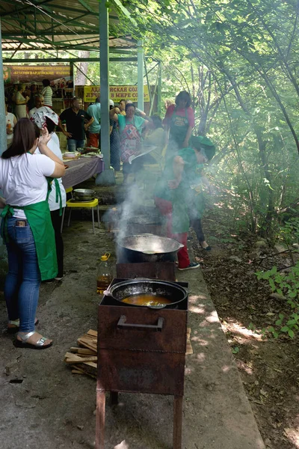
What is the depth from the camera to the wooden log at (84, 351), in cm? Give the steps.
Opposite edges: (69, 350), (96, 352)
Real span across the line of sight ≈ 24.2 cm
Apparent span = sqrt((96 - 69)^2 + (352 - 350)^2) = 27 px
Focal length ≈ 410 px
Depth = focal length * real span / apparent span = 410 * 24.2 / 27 = 367.5 cm
